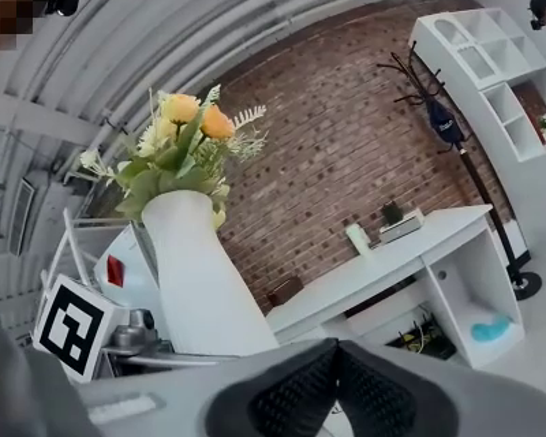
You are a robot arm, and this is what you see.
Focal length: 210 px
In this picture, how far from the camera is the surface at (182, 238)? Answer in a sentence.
The depth is 190 millimeters.
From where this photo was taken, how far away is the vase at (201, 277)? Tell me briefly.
Depth: 175 millimeters.
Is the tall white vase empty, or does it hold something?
The tall white vase is filled with flowers and greenery.
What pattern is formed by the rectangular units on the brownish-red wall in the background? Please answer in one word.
Brick
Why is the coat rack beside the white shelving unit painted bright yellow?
The coat rack is not bright yellow; it is dark in colour.
